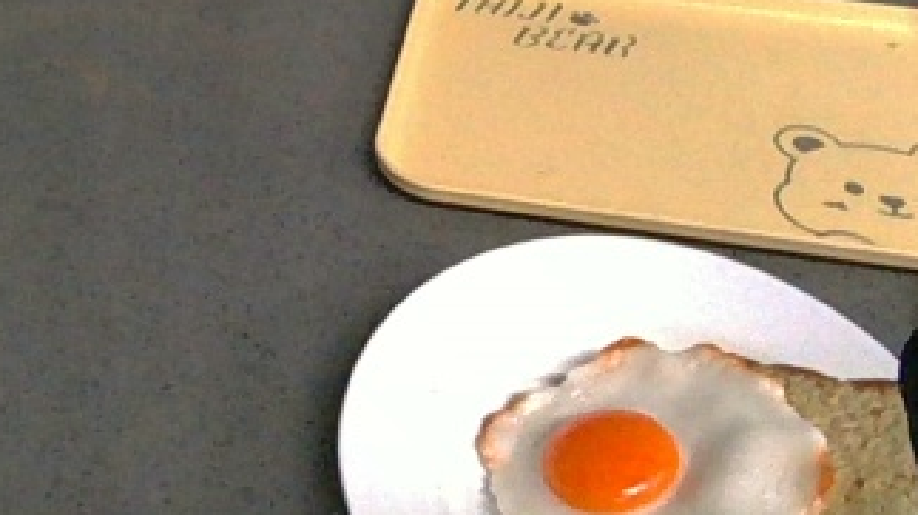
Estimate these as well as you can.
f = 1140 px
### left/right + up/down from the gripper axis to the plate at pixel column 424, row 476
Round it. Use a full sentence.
To center the plate at pixel column 424, row 476 on the tool axis, the gripper moves 2 centimetres right and 22 centimetres down.

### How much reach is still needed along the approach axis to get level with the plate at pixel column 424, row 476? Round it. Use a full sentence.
Projected onto the approach axis, the distance from the fingertips to the plate at pixel column 424, row 476 comes to 18 centimetres.

